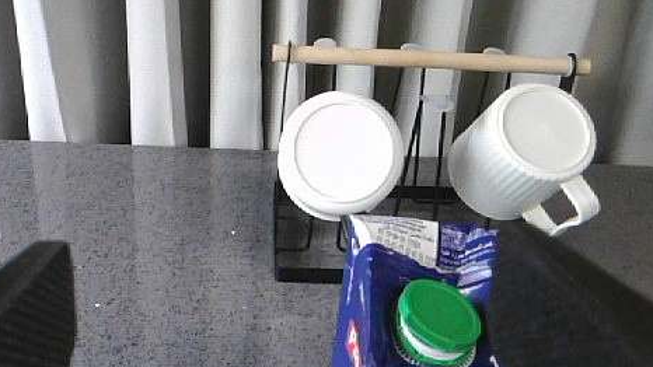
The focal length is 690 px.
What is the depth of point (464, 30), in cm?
67.1
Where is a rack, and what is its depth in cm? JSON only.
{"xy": [300, 230], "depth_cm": 59.6}
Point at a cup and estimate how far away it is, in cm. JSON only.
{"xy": [527, 149], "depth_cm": 47.3}
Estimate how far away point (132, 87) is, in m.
0.70
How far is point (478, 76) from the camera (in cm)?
71.8
